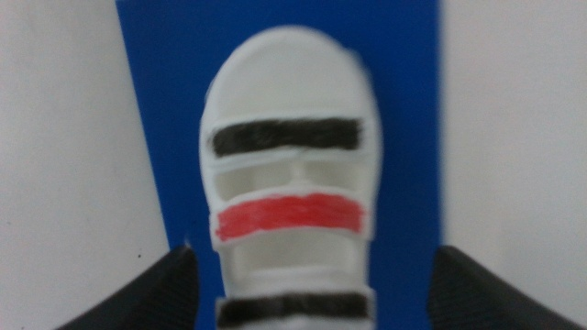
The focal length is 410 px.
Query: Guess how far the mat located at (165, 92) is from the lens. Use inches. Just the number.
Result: 5.9
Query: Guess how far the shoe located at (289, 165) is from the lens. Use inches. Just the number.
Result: 4.7
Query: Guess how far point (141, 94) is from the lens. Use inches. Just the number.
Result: 6.0
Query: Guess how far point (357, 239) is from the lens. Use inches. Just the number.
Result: 4.8
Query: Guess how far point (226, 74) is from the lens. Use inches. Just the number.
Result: 4.9
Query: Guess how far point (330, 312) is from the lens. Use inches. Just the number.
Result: 4.3
